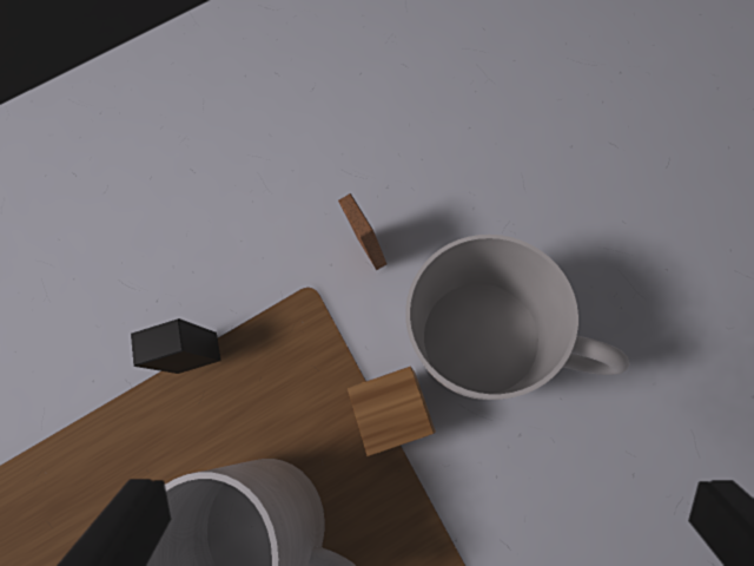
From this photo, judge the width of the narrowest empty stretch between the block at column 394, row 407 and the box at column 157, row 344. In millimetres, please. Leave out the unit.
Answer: 105
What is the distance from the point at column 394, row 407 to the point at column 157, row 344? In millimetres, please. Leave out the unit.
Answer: 154
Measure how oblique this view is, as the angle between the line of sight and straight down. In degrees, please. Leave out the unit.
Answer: 19
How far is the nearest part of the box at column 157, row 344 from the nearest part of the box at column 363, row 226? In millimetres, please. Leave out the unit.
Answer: 126
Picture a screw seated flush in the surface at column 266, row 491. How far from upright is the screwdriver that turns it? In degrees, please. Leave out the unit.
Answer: 90
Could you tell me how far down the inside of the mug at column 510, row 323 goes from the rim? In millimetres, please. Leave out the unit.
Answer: 75
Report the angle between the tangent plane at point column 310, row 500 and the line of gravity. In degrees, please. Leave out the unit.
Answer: 0
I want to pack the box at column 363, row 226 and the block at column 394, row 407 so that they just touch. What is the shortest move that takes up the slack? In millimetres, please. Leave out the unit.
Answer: 79
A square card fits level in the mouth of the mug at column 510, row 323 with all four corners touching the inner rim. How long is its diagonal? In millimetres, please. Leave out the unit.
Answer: 82
